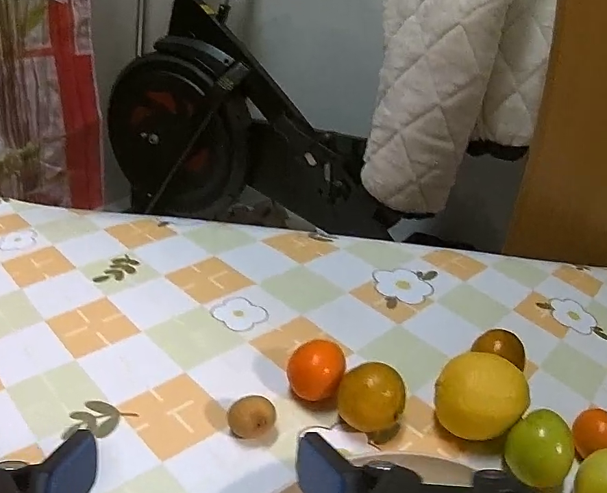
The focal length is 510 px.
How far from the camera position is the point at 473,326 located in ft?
1.383

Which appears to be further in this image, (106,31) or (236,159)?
(106,31)

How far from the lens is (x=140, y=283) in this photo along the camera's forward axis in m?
0.416

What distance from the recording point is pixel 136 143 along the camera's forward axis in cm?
136.0

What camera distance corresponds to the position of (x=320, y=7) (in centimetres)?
128.0

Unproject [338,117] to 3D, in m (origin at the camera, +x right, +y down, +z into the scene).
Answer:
(0.104, -0.357, 1.393)

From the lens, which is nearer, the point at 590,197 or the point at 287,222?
the point at 590,197

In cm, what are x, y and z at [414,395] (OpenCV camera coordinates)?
(8.0, 10.1, 34.3)

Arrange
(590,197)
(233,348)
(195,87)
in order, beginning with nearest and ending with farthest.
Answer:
1. (233,348)
2. (590,197)
3. (195,87)

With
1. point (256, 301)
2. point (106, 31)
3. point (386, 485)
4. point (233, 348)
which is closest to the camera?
point (386, 485)

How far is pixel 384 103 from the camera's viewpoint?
2.827 ft

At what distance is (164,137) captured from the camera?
1.297 metres

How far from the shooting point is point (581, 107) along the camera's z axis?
591 millimetres

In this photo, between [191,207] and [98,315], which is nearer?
[98,315]

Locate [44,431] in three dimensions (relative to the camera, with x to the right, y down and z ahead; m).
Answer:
(-0.157, 0.112, 0.270)

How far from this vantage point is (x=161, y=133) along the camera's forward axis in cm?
129.9

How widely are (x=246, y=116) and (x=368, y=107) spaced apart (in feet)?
1.113

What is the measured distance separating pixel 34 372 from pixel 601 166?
696 mm

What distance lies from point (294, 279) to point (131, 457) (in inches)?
8.80

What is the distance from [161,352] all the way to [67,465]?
0.834ft

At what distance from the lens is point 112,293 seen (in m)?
0.399

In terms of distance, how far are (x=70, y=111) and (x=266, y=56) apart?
628 millimetres

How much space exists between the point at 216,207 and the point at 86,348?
3.399 feet
